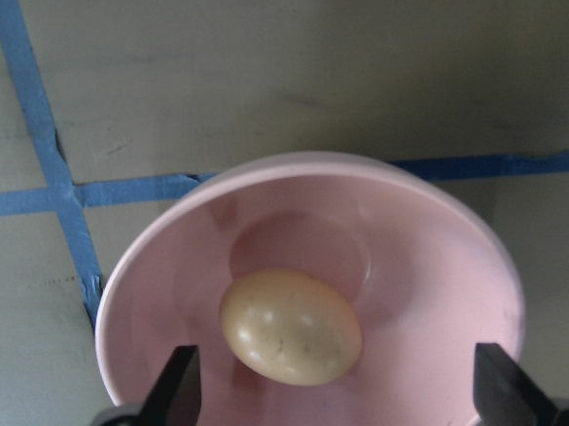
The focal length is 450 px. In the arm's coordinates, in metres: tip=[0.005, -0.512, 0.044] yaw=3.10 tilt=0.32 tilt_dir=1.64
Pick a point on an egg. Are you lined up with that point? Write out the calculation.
Egg: pixel (289, 326)
Spot straight below the gripper: (331, 339)
Error right in the picture ~ -0.016 m
Error up in the picture ~ 0.006 m
Picture right, in the arm's axes = (cos(yaw), sin(yaw)) = (cos(3.10), sin(3.10)) = (-0.999, 0.042)
Picture up, in the arm's axes = (-sin(yaw), cos(yaw)) = (-0.042, -0.999)
Move = error right * picture right + error up * picture up = -0.016 * (-0.999, 0.042) + 0.006 * (-0.042, -0.999) = (0.016, -0.007) m
Goal = tip + move = (0.005, -0.512) + (0.016, -0.007) = (0.021, -0.519) m
Distance to move = sqrt(0.016**2 + (-0.007)**2) = 0.017 m
Lined up (within 0.02 m)? 0.017 < 0.02, so yes
